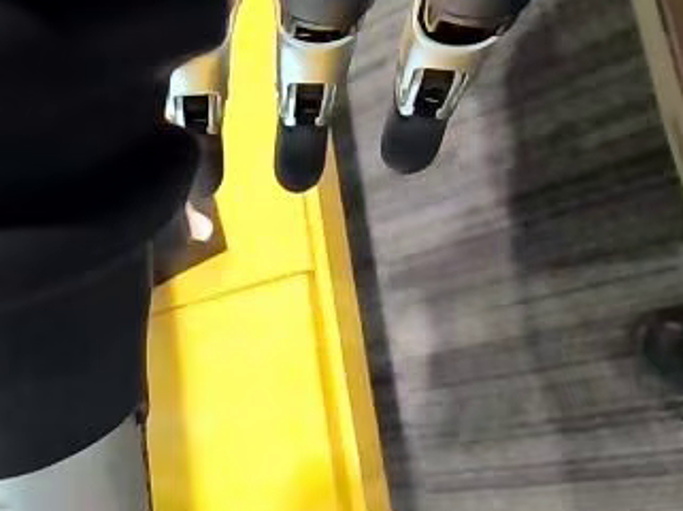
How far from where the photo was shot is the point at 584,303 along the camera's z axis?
0.600 m

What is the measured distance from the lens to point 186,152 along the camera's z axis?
6.6cm

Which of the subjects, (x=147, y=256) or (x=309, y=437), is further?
(x=309, y=437)

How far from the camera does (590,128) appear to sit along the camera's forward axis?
0.627 metres

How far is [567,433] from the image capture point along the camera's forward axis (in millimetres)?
587

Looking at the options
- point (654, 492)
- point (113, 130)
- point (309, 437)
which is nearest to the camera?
point (113, 130)

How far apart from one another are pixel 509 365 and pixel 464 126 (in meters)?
0.228

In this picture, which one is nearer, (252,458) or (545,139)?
(252,458)

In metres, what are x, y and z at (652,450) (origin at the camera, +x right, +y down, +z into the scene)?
(0.240, 0.157, 0.562)

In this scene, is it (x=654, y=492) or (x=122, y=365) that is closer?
(x=122, y=365)

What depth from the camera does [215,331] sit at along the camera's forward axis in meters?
0.494

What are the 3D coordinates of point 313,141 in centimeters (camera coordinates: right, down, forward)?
(-0.8, -3.2, 19.1)

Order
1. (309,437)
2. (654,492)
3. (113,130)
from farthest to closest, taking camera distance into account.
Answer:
(654,492) → (309,437) → (113,130)

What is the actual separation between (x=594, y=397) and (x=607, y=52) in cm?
29.1

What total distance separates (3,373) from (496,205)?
0.617m

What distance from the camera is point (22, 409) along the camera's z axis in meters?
0.057

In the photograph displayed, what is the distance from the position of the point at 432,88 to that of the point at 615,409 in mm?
485

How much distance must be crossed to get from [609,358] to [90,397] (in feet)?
1.904

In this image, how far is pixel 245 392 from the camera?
1.555 feet

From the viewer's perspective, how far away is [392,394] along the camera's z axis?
2.131 feet

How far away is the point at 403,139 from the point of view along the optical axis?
18.8cm

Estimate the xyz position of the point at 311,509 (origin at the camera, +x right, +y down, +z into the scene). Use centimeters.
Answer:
(-1.9, 17.5, 43.7)
